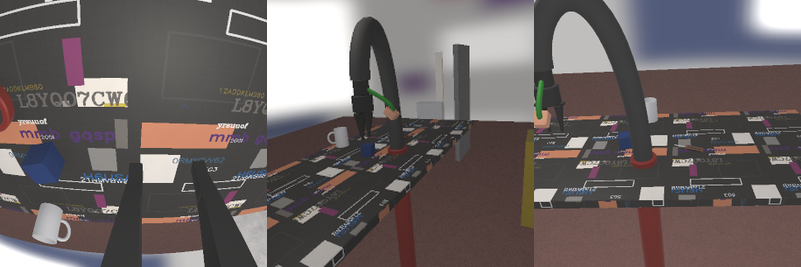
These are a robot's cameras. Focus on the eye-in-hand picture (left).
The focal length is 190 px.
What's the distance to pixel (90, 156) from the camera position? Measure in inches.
12.7 inches
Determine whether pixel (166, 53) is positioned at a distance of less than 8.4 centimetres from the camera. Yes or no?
no
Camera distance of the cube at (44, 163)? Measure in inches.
10.5 inches
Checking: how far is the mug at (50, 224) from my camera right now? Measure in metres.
0.406 metres
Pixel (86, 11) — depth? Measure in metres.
0.175 metres
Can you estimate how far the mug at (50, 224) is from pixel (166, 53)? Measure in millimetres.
453 millimetres
